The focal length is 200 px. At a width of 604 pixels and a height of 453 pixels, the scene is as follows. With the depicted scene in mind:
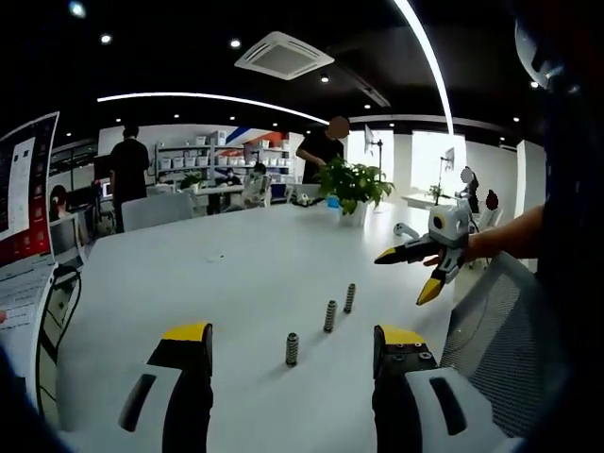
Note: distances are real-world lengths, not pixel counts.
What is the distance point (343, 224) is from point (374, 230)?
16.1 centimetres

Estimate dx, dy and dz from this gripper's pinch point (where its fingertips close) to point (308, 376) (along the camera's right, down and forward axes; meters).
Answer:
(0.012, 0.129, 0.101)

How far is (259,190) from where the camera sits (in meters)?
2.888

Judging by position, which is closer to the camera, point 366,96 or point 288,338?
point 288,338

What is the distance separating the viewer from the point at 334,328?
12.16 inches

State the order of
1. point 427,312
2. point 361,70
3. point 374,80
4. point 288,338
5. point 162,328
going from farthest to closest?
point 374,80, point 361,70, point 427,312, point 162,328, point 288,338

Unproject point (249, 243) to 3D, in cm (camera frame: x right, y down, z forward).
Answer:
(-17.2, 2.9, 71.4)

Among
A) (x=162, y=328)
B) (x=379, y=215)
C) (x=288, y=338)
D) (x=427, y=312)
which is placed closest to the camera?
(x=288, y=338)

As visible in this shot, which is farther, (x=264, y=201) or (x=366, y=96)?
(x=366, y=96)

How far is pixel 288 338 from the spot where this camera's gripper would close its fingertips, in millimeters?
128

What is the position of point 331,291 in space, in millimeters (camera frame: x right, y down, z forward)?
(77, 124, 425)

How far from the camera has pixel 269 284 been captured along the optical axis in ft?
1.469

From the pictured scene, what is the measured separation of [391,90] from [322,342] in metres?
4.923

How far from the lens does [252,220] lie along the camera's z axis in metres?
1.060

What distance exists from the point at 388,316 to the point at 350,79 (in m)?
4.513

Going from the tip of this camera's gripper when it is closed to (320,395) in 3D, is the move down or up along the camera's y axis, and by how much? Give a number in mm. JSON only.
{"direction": "down", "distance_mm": 139}

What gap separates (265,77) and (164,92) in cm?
207.2

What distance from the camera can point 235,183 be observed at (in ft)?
15.217

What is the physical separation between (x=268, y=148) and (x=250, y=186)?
12.912 ft

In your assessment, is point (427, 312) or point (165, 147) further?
point (165, 147)

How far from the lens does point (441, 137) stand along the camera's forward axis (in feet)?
12.786

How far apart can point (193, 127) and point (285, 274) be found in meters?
6.327

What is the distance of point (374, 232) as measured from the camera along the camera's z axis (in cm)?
88.0

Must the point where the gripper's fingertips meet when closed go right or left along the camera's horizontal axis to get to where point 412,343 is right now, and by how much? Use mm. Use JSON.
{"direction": "right", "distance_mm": 50}

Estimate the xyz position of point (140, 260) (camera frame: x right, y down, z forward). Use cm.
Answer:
(-51.9, 8.3, 50.8)

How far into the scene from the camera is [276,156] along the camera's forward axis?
6501 mm

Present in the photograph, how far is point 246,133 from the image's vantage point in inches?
230.83
